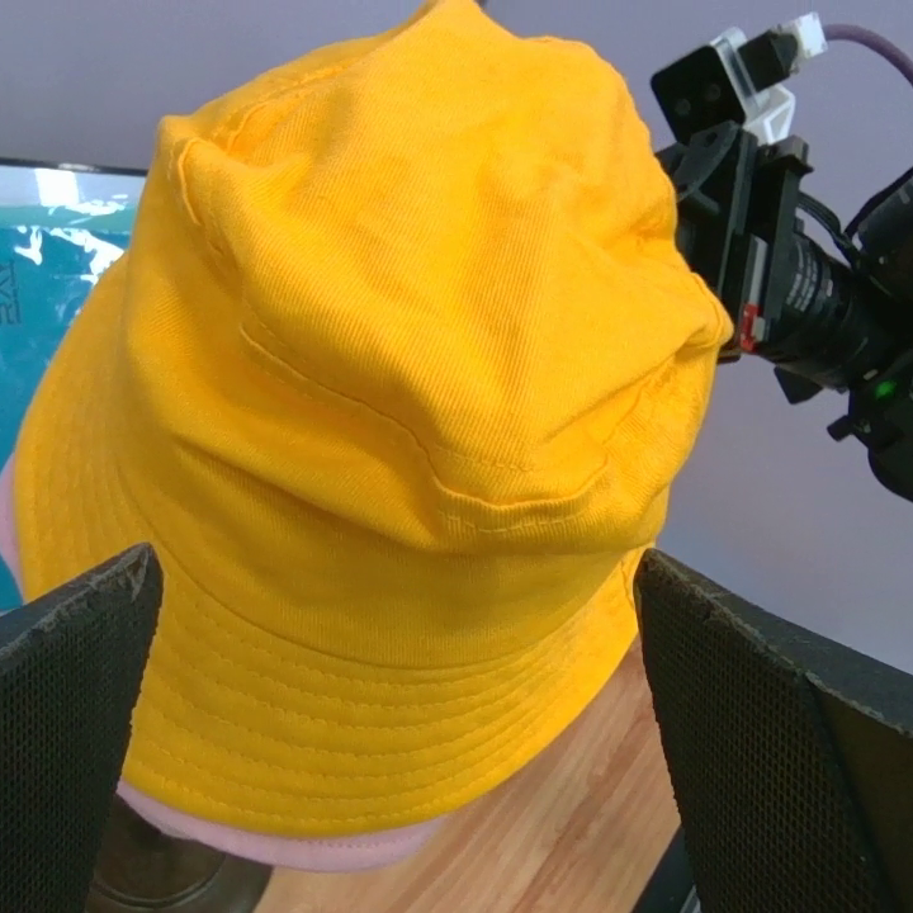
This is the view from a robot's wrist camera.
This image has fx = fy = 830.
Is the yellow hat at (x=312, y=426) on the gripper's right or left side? left
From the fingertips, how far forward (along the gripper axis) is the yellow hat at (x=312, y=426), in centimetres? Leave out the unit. 3.4
